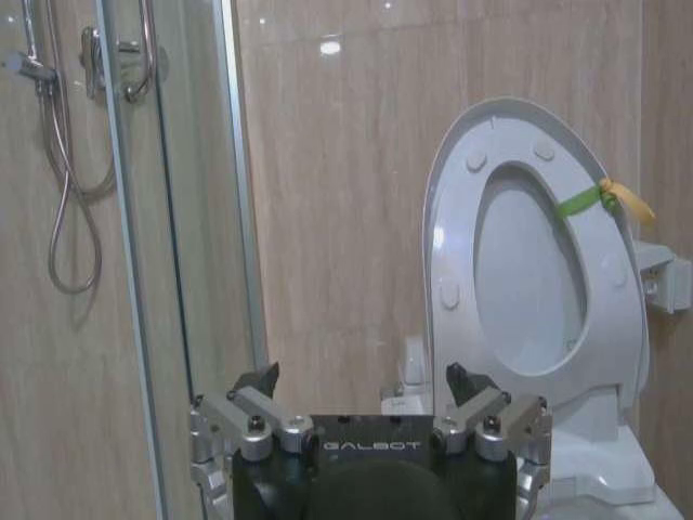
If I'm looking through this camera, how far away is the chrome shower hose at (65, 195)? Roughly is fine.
0.97 meters

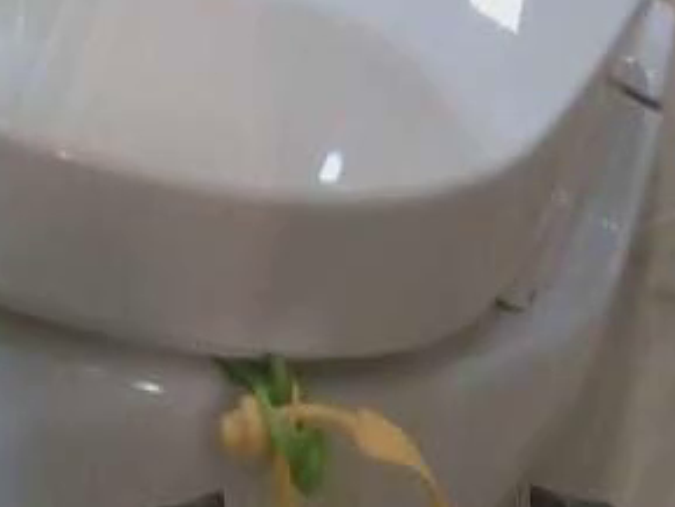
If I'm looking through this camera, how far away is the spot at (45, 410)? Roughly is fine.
0.23 meters

